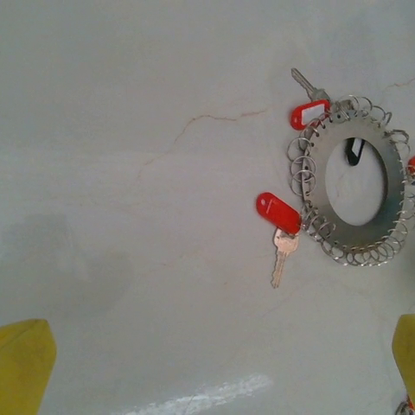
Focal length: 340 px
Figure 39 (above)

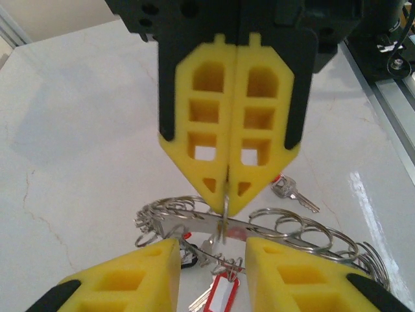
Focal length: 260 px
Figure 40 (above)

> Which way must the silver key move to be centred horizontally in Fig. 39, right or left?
left
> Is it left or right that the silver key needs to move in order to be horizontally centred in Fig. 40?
left
